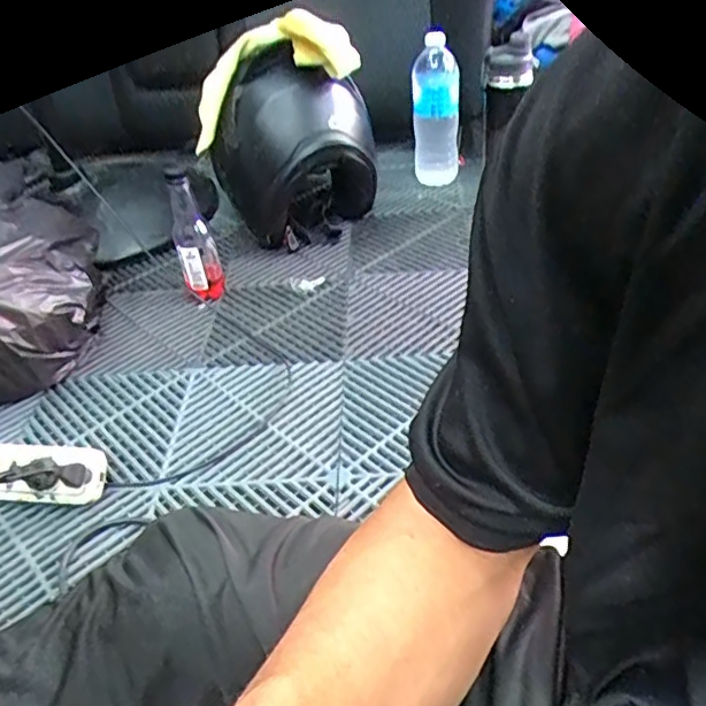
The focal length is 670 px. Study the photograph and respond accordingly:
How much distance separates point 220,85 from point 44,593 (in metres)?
0.747

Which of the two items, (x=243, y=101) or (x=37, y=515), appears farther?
(x=243, y=101)

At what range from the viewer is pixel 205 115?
1001mm

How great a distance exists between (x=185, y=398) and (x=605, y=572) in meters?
0.628

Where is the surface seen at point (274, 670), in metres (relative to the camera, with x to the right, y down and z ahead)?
(-0.033, 0.135, 0.283)

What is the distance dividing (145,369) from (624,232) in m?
0.730

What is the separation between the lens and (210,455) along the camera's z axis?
0.749 m

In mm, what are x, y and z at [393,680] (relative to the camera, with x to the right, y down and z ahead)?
(18, 143, 292)

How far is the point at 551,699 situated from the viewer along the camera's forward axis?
379mm

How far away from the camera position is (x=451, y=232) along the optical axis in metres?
1.082

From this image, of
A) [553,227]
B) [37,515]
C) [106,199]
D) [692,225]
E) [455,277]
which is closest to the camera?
[692,225]

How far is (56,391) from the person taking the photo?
85.4cm

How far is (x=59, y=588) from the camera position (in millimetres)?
639

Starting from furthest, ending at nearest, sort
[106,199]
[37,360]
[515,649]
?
1. [106,199]
2. [37,360]
3. [515,649]

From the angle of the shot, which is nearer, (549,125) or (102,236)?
(549,125)

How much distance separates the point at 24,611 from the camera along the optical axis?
623 millimetres

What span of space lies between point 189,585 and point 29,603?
287mm

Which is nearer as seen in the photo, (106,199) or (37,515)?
(37,515)

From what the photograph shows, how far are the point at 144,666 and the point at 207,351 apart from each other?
499 millimetres

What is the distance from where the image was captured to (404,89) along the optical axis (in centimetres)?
133.4

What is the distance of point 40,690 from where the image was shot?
0.447m

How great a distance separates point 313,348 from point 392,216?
1.197ft

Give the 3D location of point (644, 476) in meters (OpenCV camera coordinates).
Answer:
(0.111, 0.047, 0.253)
